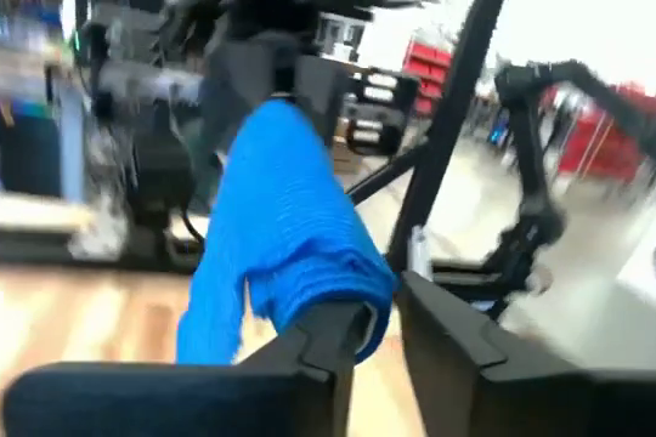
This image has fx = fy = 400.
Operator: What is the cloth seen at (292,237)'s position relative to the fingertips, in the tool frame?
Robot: left by 0.023 m / up by 0.013 m / forward by 0.006 m
